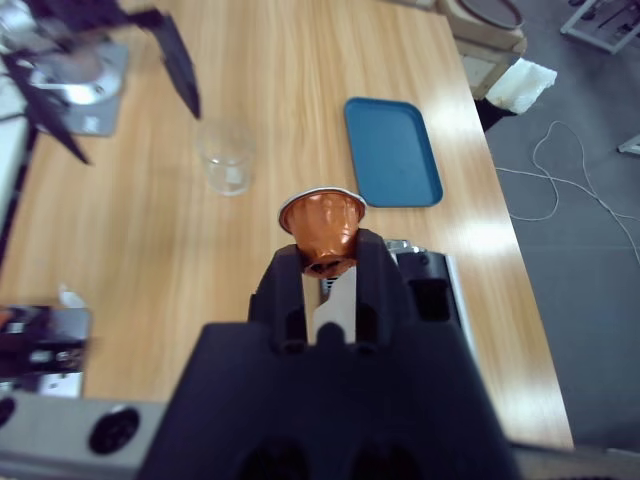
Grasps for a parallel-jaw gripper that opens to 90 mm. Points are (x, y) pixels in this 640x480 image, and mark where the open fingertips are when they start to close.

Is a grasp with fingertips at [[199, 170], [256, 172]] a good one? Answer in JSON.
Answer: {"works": true}

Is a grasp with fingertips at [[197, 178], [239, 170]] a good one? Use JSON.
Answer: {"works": false, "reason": "finger_hits_object"}

